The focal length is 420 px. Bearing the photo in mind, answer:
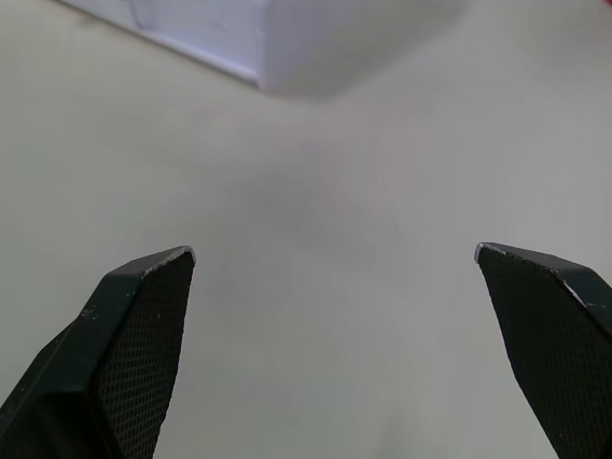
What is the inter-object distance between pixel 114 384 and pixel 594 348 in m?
0.071

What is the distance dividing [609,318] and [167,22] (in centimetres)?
32.9

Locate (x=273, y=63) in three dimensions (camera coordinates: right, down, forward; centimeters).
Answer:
(-2.3, -11.4, 28.8)

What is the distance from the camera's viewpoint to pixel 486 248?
4.00 inches

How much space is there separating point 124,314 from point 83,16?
0.374 meters

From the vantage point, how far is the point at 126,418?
0.209 feet

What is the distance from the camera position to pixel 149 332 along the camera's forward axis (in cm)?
7.2

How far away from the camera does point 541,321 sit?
3.06 inches

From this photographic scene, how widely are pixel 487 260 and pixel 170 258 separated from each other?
0.239ft

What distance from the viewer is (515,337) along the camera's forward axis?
87mm

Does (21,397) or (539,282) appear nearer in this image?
(21,397)

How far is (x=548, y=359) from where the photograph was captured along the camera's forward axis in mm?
75

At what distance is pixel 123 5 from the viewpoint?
0.304 meters

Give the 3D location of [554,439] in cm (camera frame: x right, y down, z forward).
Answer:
(4.4, 3.7, 7.5)

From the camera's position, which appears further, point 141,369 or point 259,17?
point 259,17

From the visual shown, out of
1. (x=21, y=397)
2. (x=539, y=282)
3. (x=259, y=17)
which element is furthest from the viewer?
(x=259, y=17)

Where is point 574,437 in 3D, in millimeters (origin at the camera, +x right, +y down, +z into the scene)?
(44, 34, 69)

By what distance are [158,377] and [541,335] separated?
0.230 feet

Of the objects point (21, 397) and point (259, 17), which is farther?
point (259, 17)

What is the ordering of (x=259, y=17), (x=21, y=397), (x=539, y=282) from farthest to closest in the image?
(x=259, y=17) > (x=539, y=282) > (x=21, y=397)

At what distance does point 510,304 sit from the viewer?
90 millimetres

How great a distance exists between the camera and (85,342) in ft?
0.195
